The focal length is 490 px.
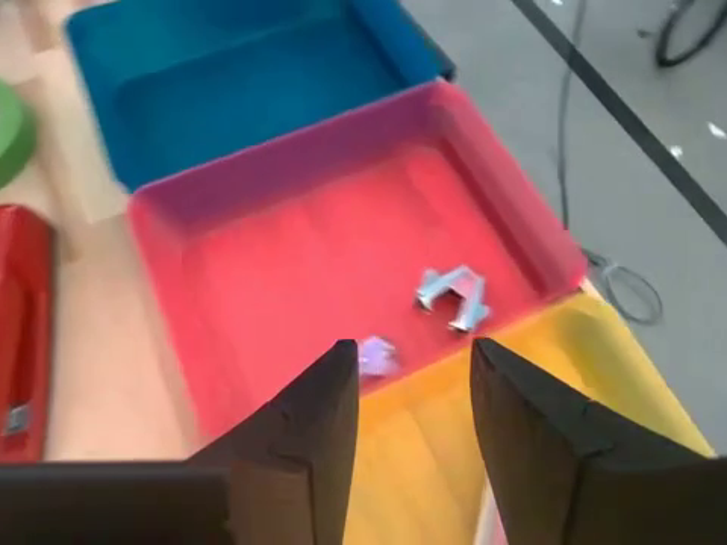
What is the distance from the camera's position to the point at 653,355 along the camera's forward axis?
3.965ft

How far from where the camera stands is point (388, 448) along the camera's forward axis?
32.3 cm

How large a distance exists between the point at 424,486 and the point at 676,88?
5.707 feet

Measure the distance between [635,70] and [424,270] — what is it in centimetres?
162.0

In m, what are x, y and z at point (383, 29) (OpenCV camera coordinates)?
(0.018, -0.215, 0.434)

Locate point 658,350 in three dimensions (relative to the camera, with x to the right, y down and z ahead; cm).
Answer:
(74.1, 19.6, 121.2)

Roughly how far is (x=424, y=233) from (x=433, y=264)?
1.06 inches

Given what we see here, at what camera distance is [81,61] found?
38.4 cm

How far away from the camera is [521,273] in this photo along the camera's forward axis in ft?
1.228

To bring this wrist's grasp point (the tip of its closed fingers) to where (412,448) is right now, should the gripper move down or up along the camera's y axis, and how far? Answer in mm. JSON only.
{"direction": "down", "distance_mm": 98}

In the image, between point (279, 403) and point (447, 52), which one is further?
point (447, 52)

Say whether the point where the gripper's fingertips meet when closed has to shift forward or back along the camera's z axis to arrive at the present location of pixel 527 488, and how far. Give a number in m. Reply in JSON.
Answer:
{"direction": "back", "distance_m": 0.032}

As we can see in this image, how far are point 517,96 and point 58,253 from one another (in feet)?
4.809

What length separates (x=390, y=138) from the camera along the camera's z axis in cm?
39.8

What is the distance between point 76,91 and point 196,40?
116 mm

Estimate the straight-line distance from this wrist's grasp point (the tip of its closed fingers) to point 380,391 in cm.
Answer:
17.3

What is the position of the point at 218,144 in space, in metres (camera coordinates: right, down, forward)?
(-0.124, -0.110, 0.423)

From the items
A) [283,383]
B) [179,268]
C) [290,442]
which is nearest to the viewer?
[290,442]

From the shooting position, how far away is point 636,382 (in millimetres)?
296

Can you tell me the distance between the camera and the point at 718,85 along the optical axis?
1567mm

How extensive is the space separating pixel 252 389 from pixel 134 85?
303 millimetres

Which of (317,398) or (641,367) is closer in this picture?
(317,398)

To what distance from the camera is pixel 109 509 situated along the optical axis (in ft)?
0.115

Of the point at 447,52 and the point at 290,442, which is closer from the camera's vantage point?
the point at 290,442

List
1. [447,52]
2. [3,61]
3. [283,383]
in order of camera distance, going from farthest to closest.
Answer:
[447,52], [3,61], [283,383]

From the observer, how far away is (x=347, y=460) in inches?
3.35

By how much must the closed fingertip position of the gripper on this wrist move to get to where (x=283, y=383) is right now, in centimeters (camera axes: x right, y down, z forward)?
(-6.7, 5.8, 23.2)
